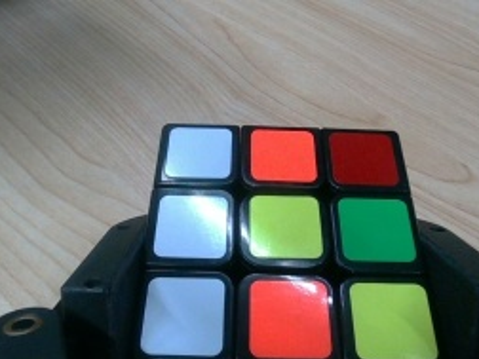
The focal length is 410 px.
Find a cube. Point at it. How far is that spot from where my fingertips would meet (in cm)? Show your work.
Where the fingertips would meet: at (265, 251), depth ≈ 11.2 cm
Cube: at (287, 249), depth ≈ 7.0 cm
Forward = object depth − fingertip depth = 7.0 − 11.2 = -4.2 cm
Right of the fingertips ≈ 0.0 cm
Down from the fingertips ≈ -0.3 cm
Straight-line distance = √(forward² + right² + down²) = √((-4.2)² + 0.0² + (-0.3)²) = 4.2 cm
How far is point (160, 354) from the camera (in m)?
0.062
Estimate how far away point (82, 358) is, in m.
0.067
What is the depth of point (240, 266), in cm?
7.0
